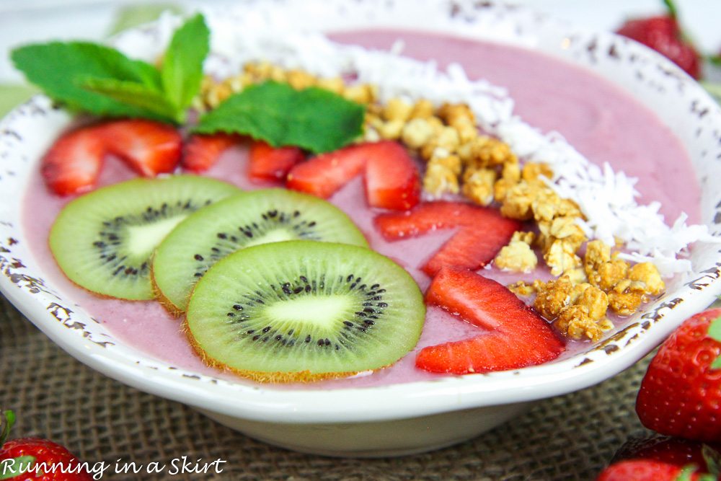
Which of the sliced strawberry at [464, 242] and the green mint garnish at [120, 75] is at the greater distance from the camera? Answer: The green mint garnish is deeper.
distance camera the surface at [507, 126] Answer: 30.5 centimetres from the camera.
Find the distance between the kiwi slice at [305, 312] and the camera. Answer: Roughly 25.3 centimetres from the viewpoint.
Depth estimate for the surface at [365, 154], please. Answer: Looks like 30.1 centimetres.
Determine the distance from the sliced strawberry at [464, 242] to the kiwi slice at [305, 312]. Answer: Around 4.4 centimetres.
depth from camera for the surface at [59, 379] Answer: The depth is 29.7 centimetres.
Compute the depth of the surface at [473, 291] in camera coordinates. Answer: The camera is 25.9 centimetres from the surface at [473, 291].
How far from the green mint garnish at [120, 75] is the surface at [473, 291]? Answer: That's roughly 12.5 centimetres.
